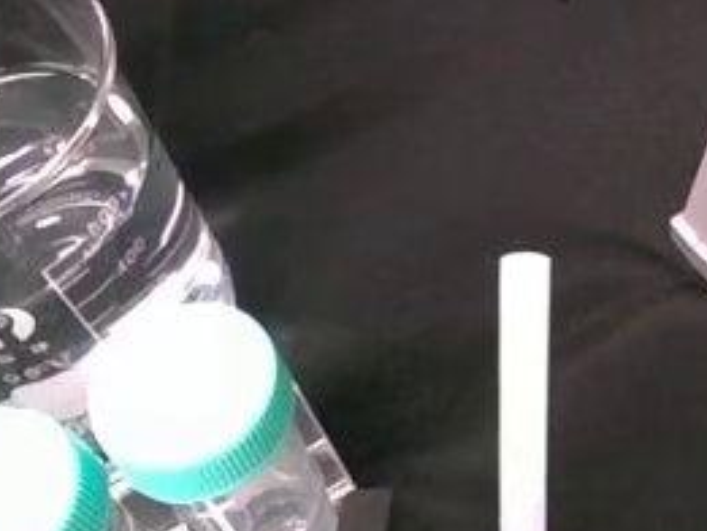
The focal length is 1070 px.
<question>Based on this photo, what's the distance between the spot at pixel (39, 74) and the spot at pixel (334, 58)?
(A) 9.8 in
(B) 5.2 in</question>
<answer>B</answer>
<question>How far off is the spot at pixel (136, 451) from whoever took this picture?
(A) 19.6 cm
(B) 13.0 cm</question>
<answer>A</answer>
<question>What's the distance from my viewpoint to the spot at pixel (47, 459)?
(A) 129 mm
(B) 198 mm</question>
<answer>B</answer>
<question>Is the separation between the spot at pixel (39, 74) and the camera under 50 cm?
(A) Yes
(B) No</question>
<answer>A</answer>
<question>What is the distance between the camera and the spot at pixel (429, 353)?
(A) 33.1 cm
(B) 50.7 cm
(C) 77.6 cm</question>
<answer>A</answer>
